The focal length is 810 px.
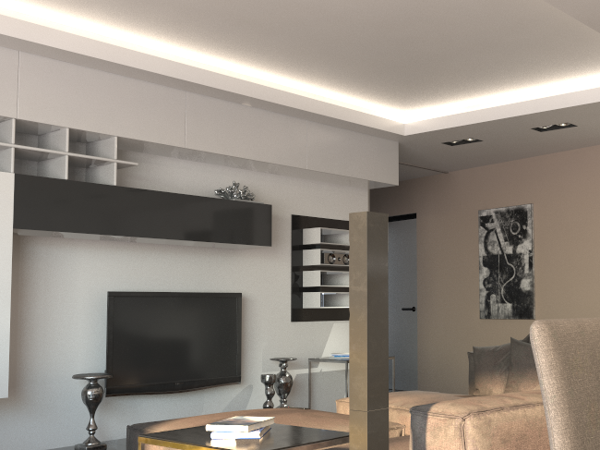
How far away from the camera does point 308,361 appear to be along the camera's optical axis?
6924 millimetres

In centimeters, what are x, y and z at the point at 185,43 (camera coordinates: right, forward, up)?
(-72, 547, 116)

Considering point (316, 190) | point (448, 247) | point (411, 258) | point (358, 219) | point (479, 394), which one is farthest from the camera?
point (411, 258)

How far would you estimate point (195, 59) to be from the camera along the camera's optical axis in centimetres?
580

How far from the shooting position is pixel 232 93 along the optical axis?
19.5 feet

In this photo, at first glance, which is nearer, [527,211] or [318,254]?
[318,254]

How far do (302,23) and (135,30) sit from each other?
3.43 feet

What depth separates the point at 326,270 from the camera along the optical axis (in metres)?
7.21

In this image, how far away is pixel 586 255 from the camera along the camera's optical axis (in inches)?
290

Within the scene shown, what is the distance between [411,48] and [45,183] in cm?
241

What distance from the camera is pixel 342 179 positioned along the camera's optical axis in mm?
7121

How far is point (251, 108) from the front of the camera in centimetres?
629

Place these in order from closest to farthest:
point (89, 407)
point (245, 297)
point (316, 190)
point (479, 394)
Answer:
point (479, 394), point (89, 407), point (245, 297), point (316, 190)

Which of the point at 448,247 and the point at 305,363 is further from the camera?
the point at 448,247

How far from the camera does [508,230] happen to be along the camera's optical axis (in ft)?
26.8

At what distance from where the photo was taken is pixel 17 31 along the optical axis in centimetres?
490

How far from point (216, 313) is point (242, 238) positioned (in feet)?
1.97

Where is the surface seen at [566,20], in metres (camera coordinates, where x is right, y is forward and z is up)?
(1.58, 4.69, 1.22)

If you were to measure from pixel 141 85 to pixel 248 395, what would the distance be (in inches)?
98.8

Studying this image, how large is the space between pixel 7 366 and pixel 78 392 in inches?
30.5

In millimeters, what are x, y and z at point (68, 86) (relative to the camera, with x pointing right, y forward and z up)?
(-1386, 5320, 843)

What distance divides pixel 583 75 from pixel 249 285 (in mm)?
3068

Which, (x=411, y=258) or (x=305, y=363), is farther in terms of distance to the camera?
(x=411, y=258)
